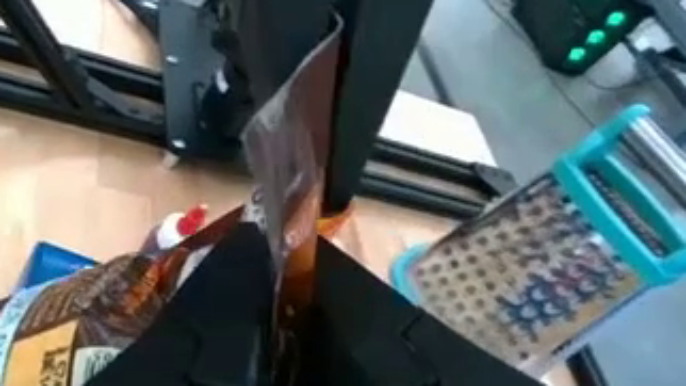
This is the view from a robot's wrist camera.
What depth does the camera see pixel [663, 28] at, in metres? ~3.498 metres
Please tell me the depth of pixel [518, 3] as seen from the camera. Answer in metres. ~3.954 metres
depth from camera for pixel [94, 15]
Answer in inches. ~25.3 inches
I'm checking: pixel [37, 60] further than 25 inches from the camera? no
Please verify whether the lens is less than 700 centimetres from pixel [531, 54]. yes
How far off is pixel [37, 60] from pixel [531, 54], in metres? ~3.462 metres
